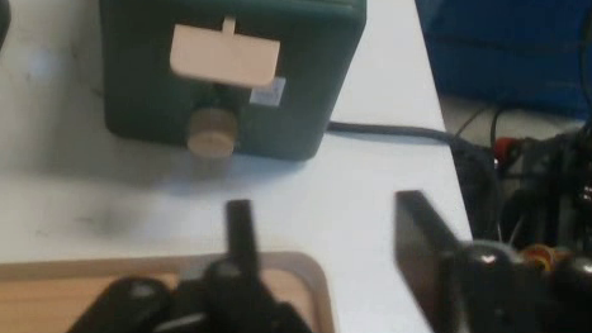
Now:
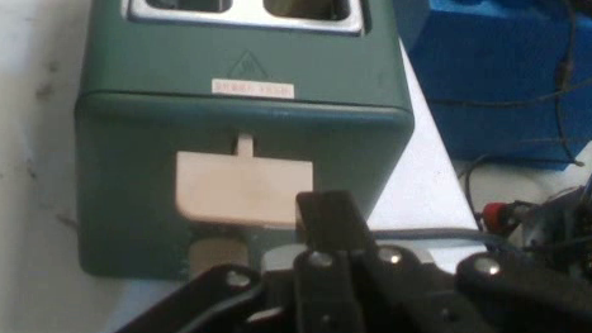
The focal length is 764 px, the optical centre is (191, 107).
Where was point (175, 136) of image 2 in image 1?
[175, 13]
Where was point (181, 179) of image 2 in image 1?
[176, 45]
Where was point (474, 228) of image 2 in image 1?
[442, 130]
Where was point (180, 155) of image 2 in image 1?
[177, 26]
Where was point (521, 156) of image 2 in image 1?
[548, 103]
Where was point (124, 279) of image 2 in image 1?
[140, 141]
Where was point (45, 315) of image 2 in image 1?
[73, 162]
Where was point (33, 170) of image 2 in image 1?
[74, 50]
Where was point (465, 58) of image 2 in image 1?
[498, 3]
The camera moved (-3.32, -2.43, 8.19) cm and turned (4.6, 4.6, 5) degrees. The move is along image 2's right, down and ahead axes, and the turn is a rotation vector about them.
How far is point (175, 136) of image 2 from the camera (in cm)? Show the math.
Match in image 1: (175, 13)
Lens distortion: small
With the camera's turn undone = (175, 13) rotated by (-4.6, -4.6, -5) degrees = (108, 79)
Disparity in x = 108 − 175 = -67 px
Pixels from centre = 108 − 191 = -83 px
Depth = (focal length × move right − pixels from centre × move ahead) / disparity = (764 × (-3.32) − (-83) × 8.19) / (-67) = (-2536.48 − (-679.77)) / (-67) = -1856.71 / (-67) = 27.7 cm
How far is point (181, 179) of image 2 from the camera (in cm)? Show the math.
Match in image 1: (176, 45)
Lens distortion: small
With the camera's turn undone = (176, 45) rotated by (-4.6, -4.6, -5) degrees = (112, 110)
Disparity in x = 112 − 181 = -69 px
Pixels from centre = 112 − 191 = -79 px
Depth = (focal length × move right − pixels from centre × move ahead) / disparity = (764 × (-3.32) − (-79) × 8.19) / (-69) = (-2536.48 − (-647.01)) / (-69) = -1889.47 / (-69) = 27.4 cm
